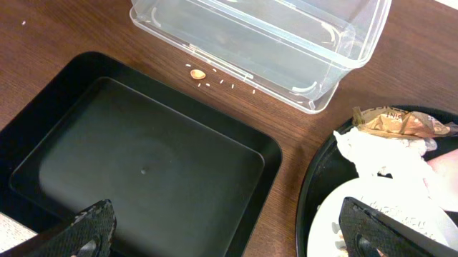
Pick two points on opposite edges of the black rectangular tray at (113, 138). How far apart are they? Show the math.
Actual span ≈ 27.2 cm
Edge pixels: (16, 116), (250, 231)
Apparent span = √((250 - 16)² + (231 - 116)²) = 261 px
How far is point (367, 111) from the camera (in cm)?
27.4
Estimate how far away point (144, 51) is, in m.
0.334
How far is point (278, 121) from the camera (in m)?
0.314
